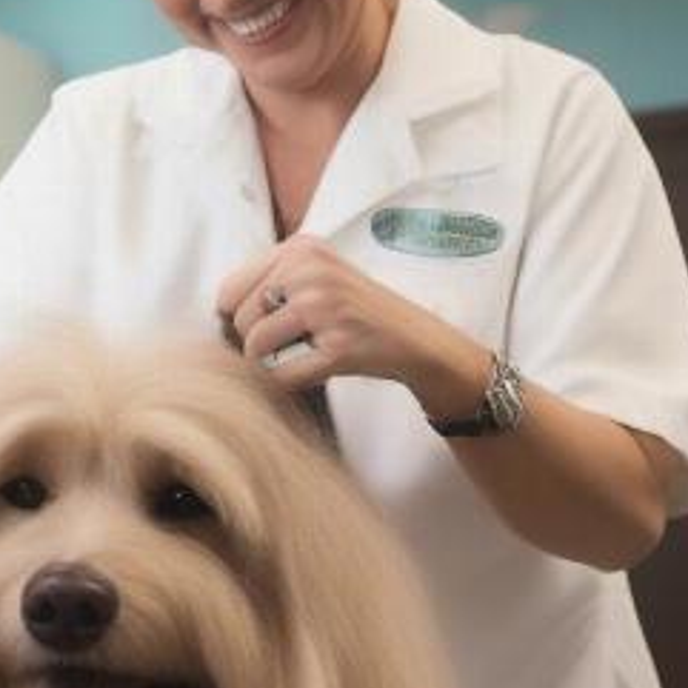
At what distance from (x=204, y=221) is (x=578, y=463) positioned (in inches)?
13.5

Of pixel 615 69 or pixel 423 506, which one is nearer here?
pixel 423 506

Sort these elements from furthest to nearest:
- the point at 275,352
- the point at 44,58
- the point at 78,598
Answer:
the point at 44,58, the point at 275,352, the point at 78,598

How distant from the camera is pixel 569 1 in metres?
4.67

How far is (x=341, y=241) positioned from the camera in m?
1.21

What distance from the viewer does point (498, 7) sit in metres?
4.70

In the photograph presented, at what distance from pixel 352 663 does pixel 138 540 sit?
0.11 metres

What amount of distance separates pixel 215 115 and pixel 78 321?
35cm

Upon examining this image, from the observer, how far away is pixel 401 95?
124 centimetres

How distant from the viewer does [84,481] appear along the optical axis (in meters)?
0.87

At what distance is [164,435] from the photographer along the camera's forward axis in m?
0.85

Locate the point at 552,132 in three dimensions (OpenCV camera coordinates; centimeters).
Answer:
(14, -14, 125)

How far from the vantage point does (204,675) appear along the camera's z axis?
82cm

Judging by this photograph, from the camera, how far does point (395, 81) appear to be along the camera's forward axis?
4.11 feet

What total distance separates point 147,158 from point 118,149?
0.02m

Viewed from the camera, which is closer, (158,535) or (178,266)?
(158,535)

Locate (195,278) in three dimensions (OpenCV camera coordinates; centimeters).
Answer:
(-10, -4, 122)

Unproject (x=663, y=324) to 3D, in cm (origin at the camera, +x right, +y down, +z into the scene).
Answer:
(20, -1, 117)

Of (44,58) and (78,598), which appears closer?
(78,598)

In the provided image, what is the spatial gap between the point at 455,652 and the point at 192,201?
1.15 ft

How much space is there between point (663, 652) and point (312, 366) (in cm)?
388

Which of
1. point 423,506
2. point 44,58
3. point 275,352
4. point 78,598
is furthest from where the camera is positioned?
point 44,58

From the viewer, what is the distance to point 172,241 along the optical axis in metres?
1.23
